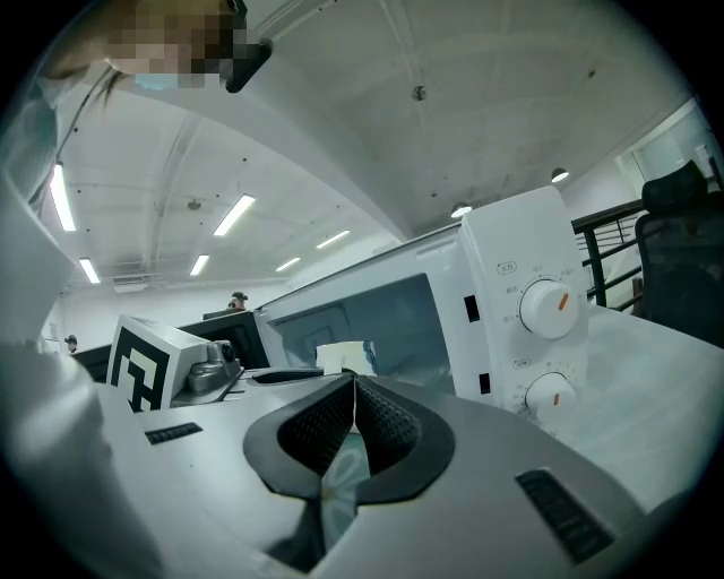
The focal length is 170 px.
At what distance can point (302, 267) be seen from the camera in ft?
19.197

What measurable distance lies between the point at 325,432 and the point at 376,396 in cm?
3.3

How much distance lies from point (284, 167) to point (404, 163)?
2311mm

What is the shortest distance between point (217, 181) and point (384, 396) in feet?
12.326

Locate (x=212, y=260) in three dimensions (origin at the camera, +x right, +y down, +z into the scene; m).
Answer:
(-4.423, -0.828, 4.096)

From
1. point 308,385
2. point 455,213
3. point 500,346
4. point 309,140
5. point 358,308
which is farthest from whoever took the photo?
point 455,213

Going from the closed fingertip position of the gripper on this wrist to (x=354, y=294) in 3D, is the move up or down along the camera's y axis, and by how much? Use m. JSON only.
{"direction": "up", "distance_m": 0.046}

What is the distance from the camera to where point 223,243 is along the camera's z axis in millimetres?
3822

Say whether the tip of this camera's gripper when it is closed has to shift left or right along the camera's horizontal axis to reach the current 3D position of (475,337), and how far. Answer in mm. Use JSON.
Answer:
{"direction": "right", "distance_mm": 112}

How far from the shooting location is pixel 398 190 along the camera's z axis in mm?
3744

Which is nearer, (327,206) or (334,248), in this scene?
(327,206)

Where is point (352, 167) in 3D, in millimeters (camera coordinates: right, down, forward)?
(-107, -1429, 1780)

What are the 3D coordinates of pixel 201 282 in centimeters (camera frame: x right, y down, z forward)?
(-479.2, -19.3, 404.5)

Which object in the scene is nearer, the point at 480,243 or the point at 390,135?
the point at 480,243

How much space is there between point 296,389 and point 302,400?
0.040 feet

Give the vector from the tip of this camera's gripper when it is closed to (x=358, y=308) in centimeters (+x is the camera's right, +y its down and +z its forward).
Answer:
(-0.3, 0.2, 37.1)

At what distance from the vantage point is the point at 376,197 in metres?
2.386

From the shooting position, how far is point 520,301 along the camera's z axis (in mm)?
93

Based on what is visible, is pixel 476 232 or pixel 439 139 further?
pixel 439 139

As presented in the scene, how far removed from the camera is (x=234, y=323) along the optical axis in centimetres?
24.9

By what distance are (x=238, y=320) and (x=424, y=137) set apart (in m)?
3.725

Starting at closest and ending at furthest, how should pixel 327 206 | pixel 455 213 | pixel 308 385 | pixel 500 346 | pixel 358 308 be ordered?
pixel 308 385, pixel 500 346, pixel 358 308, pixel 455 213, pixel 327 206

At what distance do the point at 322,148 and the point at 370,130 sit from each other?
5.537ft

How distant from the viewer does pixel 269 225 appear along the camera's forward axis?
13.093 feet

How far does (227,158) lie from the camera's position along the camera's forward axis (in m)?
1.854

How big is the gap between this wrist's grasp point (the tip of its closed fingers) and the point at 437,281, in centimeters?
10.6

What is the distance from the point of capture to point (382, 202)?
106.95 inches
